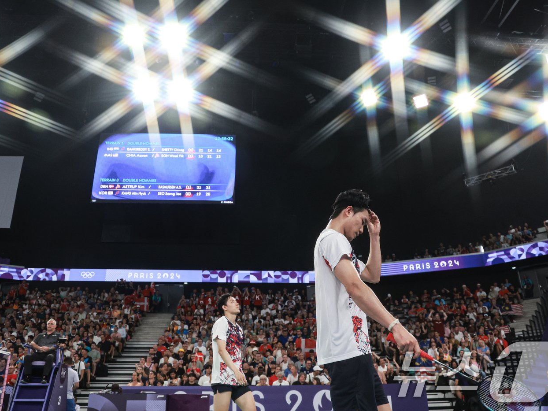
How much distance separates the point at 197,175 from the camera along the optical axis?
1749cm

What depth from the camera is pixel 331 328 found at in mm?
2465

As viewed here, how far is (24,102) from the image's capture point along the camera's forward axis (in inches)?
779

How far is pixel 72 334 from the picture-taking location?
1443 centimetres

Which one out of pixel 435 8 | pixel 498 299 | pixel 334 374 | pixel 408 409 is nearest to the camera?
pixel 334 374

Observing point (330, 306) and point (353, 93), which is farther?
point (353, 93)

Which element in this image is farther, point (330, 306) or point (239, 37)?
point (239, 37)

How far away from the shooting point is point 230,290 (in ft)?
67.6

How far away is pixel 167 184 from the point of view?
17.3 meters

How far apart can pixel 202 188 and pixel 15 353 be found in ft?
27.7

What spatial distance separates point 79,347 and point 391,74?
1464 centimetres

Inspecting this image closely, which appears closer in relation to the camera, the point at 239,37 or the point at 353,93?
the point at 239,37

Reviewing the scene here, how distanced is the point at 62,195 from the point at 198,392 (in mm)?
16318

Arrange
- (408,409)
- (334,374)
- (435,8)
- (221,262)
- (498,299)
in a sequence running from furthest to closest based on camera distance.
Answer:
(221,262) → (498,299) → (435,8) → (408,409) → (334,374)

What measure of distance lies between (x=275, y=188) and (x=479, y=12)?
1207 cm

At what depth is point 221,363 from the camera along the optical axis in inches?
190

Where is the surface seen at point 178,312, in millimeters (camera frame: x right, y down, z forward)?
(-3905, 4378, 17556)

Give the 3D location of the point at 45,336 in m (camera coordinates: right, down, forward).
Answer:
(-3.90, 2.23, 7.24)

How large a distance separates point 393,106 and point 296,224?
7446 mm

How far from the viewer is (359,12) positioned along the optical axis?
14.3m

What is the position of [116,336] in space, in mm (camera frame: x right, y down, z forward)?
(-5416, 4485, 14646)

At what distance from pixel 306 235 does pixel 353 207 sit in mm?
19624

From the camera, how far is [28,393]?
22.3ft
